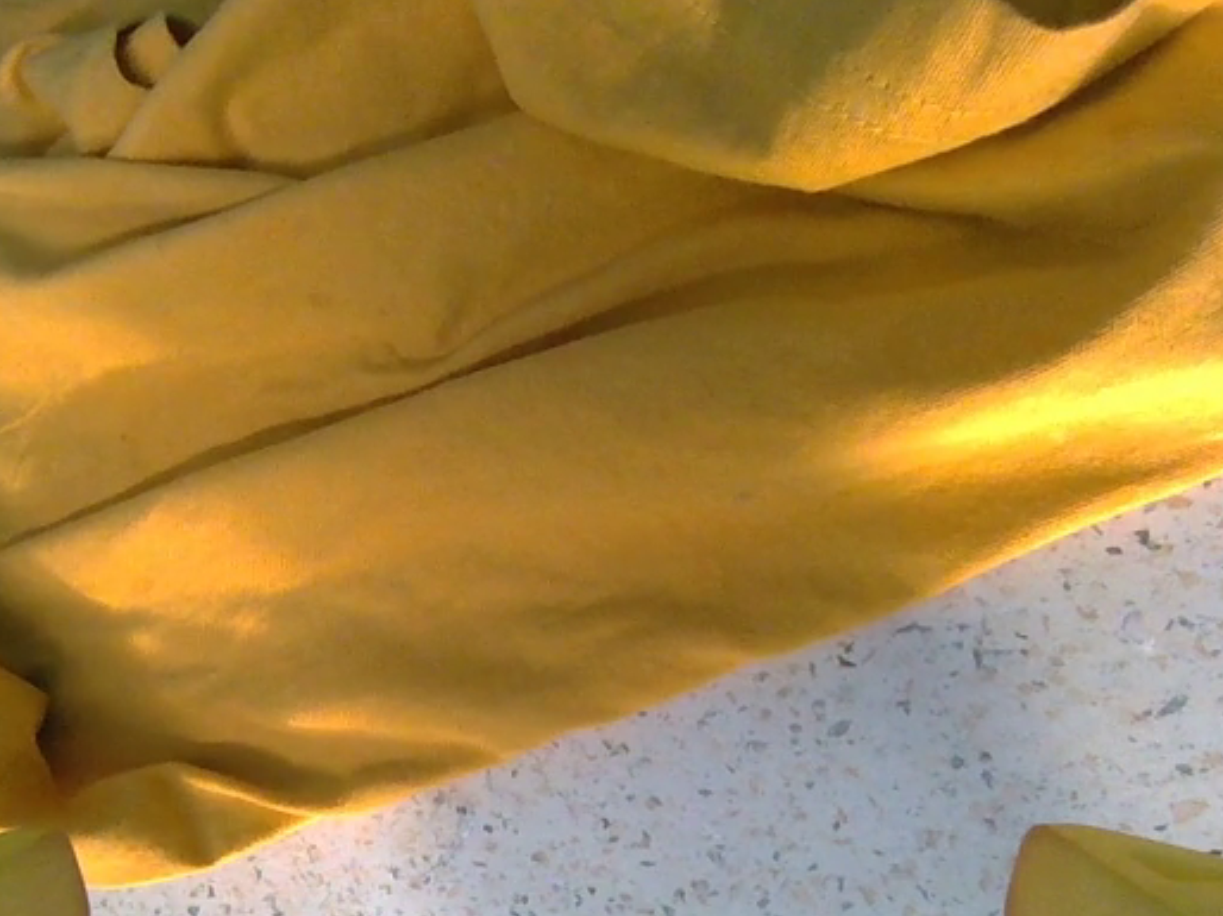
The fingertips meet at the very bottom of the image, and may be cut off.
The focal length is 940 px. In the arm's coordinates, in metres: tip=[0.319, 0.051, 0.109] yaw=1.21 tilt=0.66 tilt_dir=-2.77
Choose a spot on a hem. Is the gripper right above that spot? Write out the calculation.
Hem: pixel (481, 738)
Where the gripper would land: (777, 713)
Gap right in the picture ≈ -0.063 m
Gap up in the picture ≈ -0.009 m
Picture right, in the arm's axes = (cos(yaw), sin(yaw)) = (cos(1.21), sin(1.21)) = (0.353, 0.936)
Picture up, in the arm's axes = (-sin(yaw), cos(yaw)) = (-0.936, 0.353)
Move = gap right * picture right + gap up * picture up = -0.063 * (0.353, 0.936) + (-0.009) * (-0.936, 0.353) = (-0.014, -0.062) m
Goal = tip + move = (0.319, 0.051) + (-0.014, -0.062) = (0.305, -0.011) m
Length of the move = sqrt((-0.014)^2 + (-0.062)^2) = 0.064 m
Lined up (within 0.02 m)? 0.064 >= 0.02, so no
